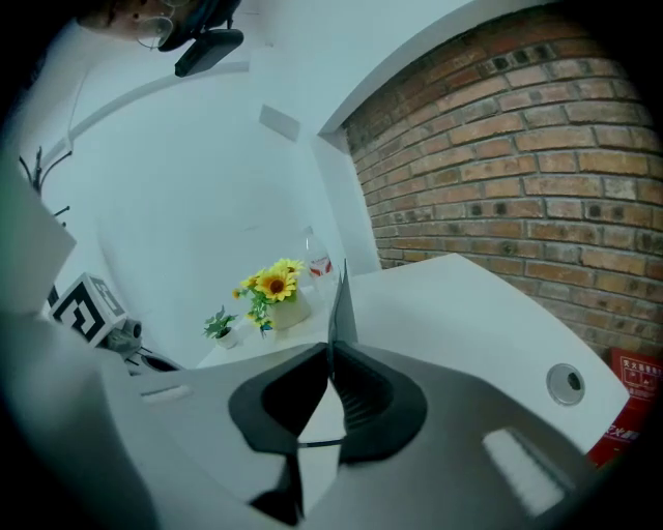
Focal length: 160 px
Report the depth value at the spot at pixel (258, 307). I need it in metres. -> 0.343 m.
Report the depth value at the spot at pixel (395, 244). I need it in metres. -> 0.731 m.
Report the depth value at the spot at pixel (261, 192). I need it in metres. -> 0.693 m.
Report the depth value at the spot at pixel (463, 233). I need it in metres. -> 0.438 m.
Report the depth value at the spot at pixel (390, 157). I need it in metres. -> 0.557 m.
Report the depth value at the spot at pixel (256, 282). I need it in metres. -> 0.353 m.
